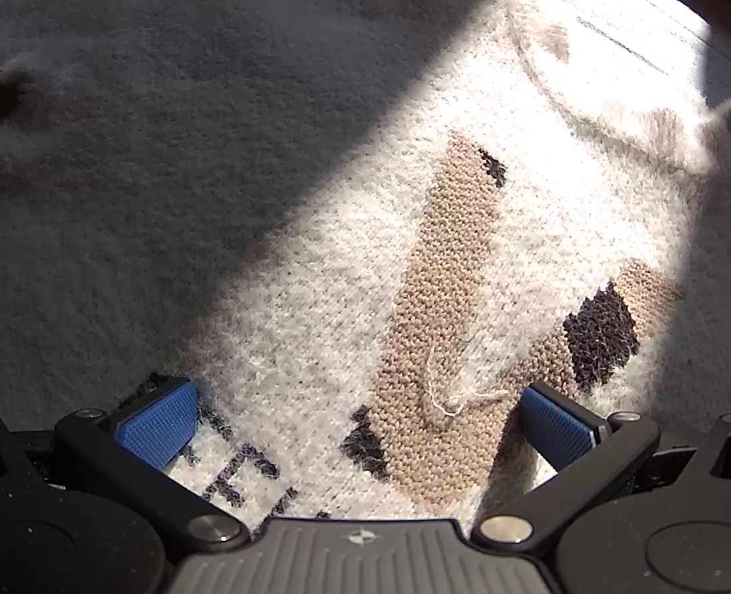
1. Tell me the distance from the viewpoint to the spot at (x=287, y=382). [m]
The spot at (x=287, y=382) appears at a camera distance of 0.140 metres.
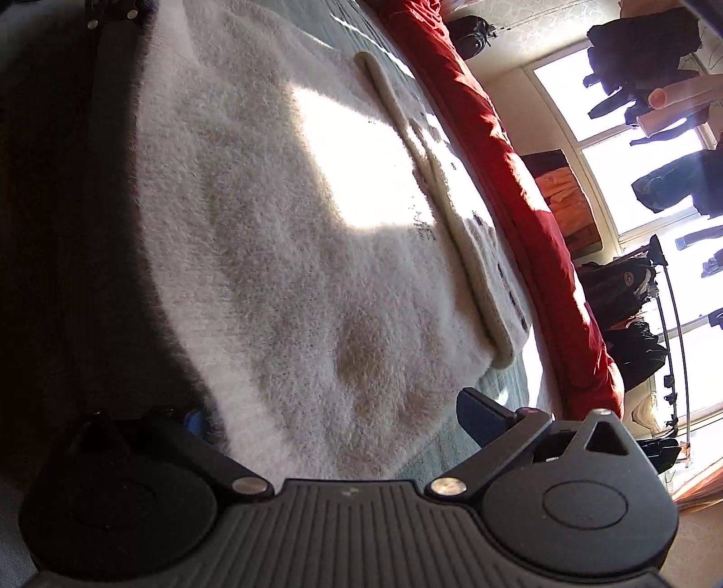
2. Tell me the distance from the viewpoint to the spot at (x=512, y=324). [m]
The spot at (x=512, y=324) appears at a camera distance of 0.419 metres.
